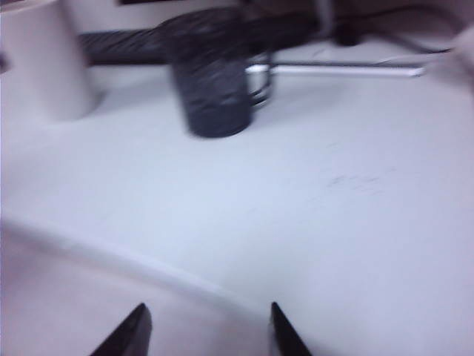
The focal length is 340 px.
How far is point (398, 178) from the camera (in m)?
0.242
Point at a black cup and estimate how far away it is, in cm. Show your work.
Location: (206, 48)
Edge pixels: (175, 85), (247, 61)
Apparent span = sqrt((247 - 175)^2 + (85 - 61)^2) = 76 px
Real span: about 6.8 cm
Depth = focal length * real span / apparent span = 340 * 6.8 / 76 = 30.4 cm
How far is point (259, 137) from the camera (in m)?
0.314
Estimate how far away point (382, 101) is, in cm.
33.3
